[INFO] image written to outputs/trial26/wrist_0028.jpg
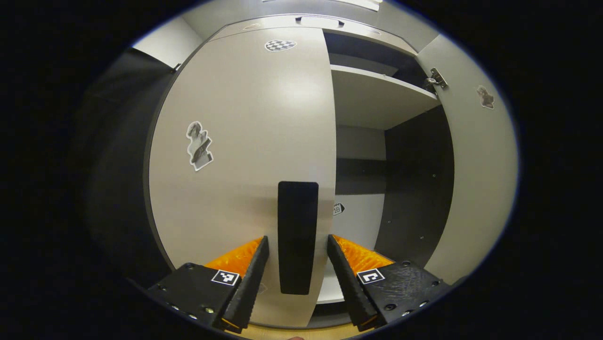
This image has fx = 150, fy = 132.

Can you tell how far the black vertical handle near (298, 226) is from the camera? roughly 4.2 in
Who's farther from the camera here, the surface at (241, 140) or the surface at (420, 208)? the surface at (420, 208)
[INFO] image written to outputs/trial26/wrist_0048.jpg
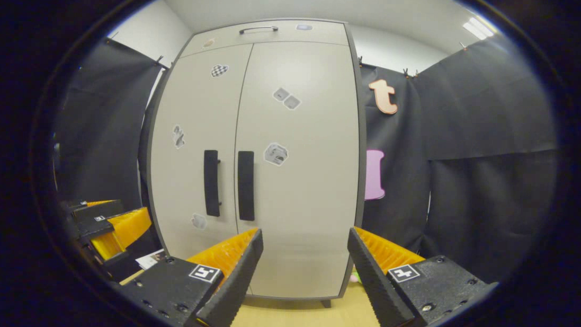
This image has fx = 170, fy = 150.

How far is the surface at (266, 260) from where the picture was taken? roughly 12.9 in
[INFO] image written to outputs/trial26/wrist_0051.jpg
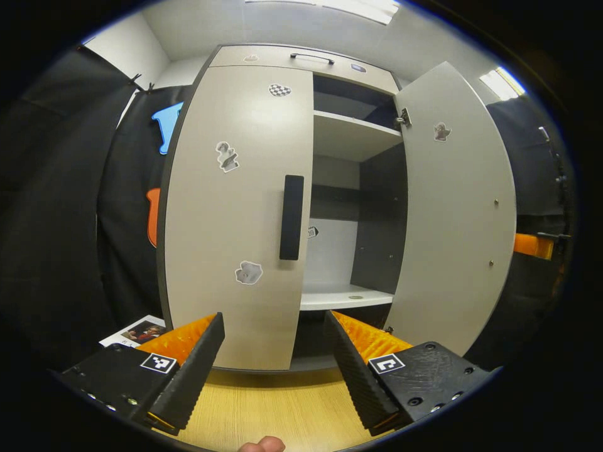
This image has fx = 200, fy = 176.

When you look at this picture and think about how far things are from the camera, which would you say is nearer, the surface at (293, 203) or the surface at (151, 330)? the surface at (293, 203)
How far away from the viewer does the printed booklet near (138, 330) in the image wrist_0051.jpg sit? roughly 13.8 in
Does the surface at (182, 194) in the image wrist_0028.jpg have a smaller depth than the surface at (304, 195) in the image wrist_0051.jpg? yes
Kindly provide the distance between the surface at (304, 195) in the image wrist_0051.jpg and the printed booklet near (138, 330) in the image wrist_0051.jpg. roughly 24.2 in
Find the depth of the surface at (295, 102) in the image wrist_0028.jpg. roughly 5.1 in
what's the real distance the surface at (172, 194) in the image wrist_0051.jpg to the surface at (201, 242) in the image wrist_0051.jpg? roughly 4.0 in
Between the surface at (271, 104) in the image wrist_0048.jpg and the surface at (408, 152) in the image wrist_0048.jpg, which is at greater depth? the surface at (408, 152) in the image wrist_0048.jpg
